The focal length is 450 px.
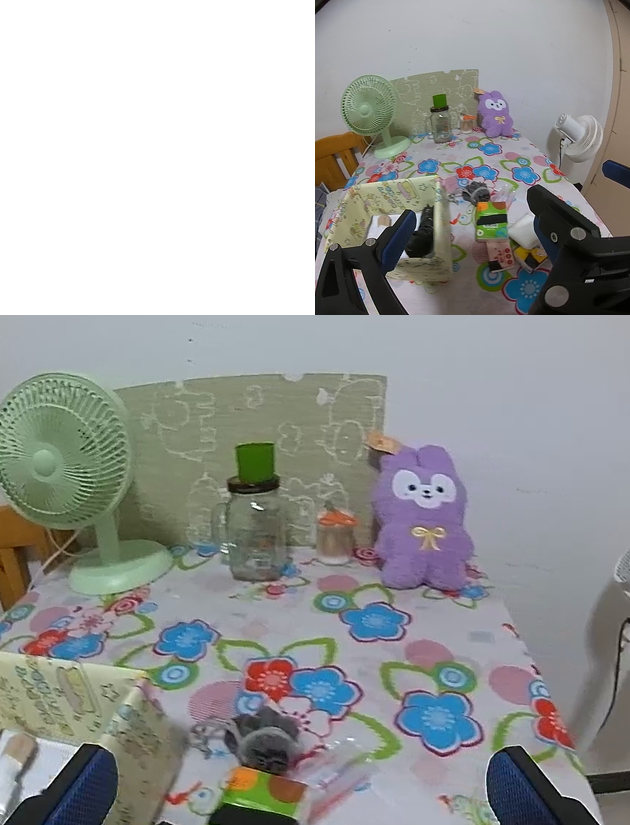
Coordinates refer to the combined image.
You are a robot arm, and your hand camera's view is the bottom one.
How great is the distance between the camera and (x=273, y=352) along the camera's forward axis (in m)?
0.625

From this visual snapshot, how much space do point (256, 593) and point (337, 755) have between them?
315 millimetres

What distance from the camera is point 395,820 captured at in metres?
0.278

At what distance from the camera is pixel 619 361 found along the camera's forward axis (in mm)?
567

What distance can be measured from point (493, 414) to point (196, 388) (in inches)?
18.26

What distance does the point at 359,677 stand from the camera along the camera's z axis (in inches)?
16.81

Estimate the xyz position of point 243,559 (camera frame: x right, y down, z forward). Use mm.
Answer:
(-97, -15, 609)

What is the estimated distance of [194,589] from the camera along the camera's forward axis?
0.602 m

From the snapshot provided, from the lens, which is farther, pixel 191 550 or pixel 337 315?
pixel 191 550

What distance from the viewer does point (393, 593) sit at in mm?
590

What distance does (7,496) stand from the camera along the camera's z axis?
1.678 feet

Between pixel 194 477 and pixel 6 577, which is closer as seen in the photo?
pixel 194 477

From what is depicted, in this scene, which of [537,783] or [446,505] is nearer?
[537,783]

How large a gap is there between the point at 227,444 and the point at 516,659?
52.4cm

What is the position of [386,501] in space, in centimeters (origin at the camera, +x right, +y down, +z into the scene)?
(10.0, -9.7, 61.9)

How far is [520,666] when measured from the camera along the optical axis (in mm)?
440

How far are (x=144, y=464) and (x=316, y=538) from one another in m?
0.321
